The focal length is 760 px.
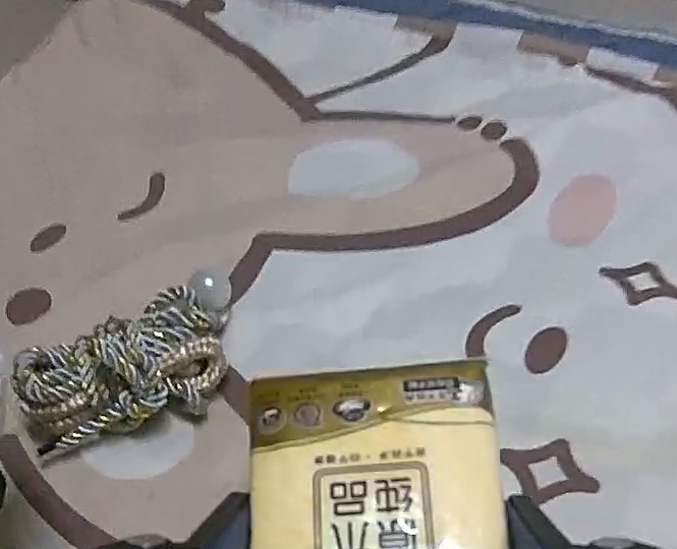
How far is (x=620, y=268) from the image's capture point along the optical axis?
315mm

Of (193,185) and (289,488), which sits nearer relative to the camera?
(289,488)

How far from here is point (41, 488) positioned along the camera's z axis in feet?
0.912

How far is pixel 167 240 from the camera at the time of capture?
1.219ft

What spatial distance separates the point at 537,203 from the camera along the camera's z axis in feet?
1.140

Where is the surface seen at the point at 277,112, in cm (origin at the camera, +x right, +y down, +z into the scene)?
(-3.6, -9.4, 43.2)

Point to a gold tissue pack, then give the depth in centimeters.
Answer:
(378, 534), 12.4 centimeters

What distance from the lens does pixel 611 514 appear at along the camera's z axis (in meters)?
0.240

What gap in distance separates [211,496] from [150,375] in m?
0.051

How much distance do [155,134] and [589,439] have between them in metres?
0.298

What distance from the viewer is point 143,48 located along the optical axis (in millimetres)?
471

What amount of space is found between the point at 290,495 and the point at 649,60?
1.249 feet

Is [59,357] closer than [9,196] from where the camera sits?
Yes

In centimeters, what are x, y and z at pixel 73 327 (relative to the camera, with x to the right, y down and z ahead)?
(-12.3, 2.3, 33.6)

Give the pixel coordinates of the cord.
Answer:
[126,376]

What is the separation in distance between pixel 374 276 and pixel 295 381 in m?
0.193

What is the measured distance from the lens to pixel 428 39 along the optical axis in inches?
17.52

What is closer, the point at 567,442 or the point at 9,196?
the point at 567,442

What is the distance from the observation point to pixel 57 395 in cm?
27.7
